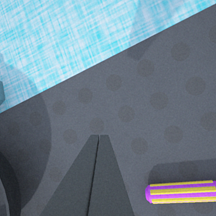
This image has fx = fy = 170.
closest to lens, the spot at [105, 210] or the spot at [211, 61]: spot at [105, 210]
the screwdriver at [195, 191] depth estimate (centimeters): 13.3
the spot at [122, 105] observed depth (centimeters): 16.3
